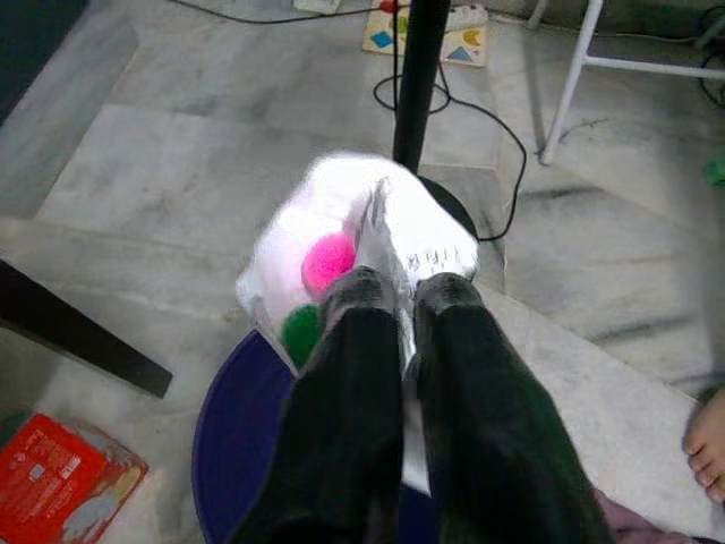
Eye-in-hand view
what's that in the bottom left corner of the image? It's a red box or packet with printing on it.
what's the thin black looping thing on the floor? It's a black cable.
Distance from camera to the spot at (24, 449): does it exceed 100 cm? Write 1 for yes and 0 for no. 0
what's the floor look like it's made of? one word Marble
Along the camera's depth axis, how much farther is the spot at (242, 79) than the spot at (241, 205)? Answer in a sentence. Relative to the camera, the spot at (242, 79) is deeper than the spot at (241, 205) by 12.5 cm.
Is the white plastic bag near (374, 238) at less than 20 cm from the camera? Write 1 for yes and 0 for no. 1
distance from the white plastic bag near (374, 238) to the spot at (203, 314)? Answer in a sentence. The white plastic bag near (374, 238) and the spot at (203, 314) are 64.0 cm apart.
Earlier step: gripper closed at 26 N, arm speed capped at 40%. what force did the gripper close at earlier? 26 N
